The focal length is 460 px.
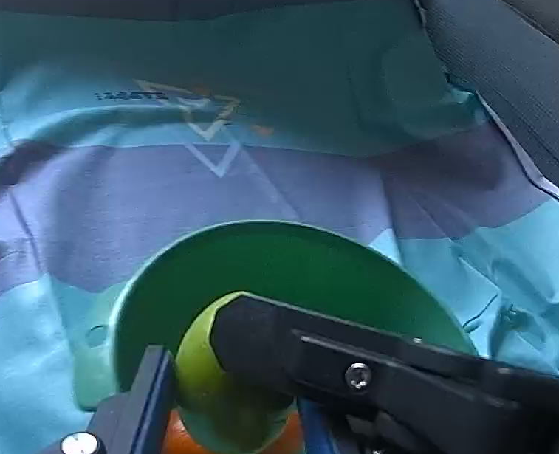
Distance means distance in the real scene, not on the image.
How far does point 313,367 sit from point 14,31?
21.08 inches

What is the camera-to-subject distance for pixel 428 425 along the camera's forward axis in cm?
5.6

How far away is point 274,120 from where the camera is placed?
583 millimetres

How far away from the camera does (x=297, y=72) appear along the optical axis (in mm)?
623

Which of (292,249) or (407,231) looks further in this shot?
(407,231)

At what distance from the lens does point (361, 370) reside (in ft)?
0.24

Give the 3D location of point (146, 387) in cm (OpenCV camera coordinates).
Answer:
(-2.9, 3.6, 9.3)

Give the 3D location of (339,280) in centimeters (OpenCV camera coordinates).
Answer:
(4.0, 3.5, 29.8)

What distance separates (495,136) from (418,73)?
15.5 centimetres

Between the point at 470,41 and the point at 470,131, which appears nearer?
the point at 470,131

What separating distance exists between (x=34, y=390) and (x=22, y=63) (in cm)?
40.3

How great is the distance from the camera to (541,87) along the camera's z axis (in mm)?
650

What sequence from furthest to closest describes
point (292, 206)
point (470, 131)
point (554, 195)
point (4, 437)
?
point (470, 131) > point (554, 195) > point (292, 206) > point (4, 437)

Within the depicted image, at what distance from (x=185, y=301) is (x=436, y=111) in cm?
53.3

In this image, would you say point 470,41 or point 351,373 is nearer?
point 351,373

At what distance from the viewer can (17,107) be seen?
0.40 metres

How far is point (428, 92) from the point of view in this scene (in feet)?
2.12

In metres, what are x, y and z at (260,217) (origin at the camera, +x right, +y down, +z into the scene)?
(-0.017, -0.009, 0.408)

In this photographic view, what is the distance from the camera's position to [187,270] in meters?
0.25

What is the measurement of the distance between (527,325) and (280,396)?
0.47 metres

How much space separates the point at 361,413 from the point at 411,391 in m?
0.03

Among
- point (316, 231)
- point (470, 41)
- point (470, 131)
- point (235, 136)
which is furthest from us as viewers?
point (470, 41)

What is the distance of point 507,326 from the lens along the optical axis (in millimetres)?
445
